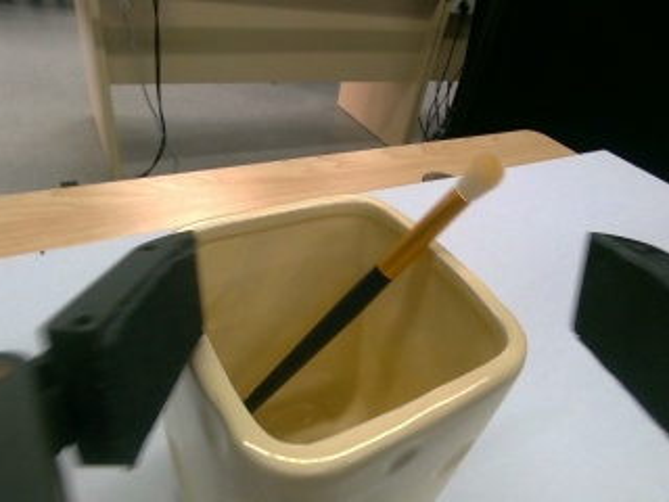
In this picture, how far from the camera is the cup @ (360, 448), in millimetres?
Approx. 88 mm.
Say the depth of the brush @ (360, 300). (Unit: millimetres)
Approx. 135 mm.
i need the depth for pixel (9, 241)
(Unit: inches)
Approx. 11.9 in.
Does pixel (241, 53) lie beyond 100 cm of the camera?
Yes.
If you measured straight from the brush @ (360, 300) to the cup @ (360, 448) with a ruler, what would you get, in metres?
Approx. 0.053 m.
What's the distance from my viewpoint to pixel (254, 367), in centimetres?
Approx. 17.6 cm.
